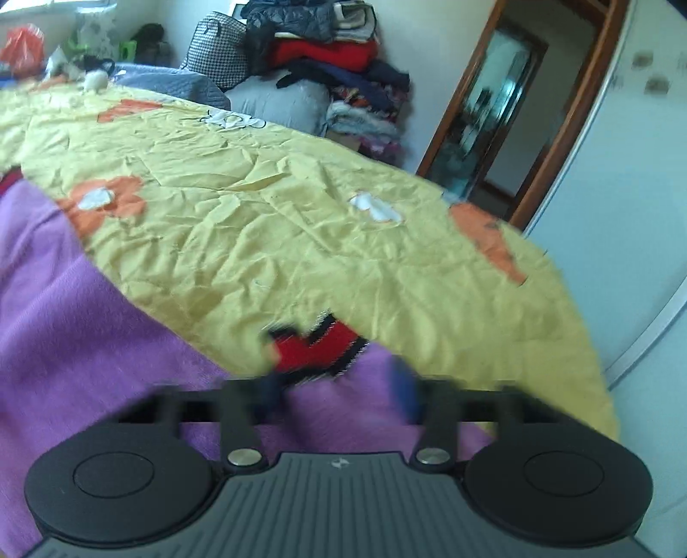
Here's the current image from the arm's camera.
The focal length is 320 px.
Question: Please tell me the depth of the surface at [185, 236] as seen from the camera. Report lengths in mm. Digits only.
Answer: 202

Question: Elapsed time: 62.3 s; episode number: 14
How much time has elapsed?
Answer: 62.3 s

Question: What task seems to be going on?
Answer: The gripper seems to be handling a purple garment on a bed, perhaps to fold or straighten it.

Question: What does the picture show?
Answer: A gripper reaches toward a purple garment on a yellow flowered bed cover in a room with piled clothes at the back.

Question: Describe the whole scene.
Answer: A dark gripper is over a bed with a yellow cover decorated with orange and white flowers. A purple piece of clothing with red and black trim lies on the bed. Behind it are a stack of folded clothes, a checkered item and a wooden-framed doorway.

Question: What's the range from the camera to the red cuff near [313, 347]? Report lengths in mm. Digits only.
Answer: 161

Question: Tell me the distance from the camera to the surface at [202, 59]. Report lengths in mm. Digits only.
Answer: 1292

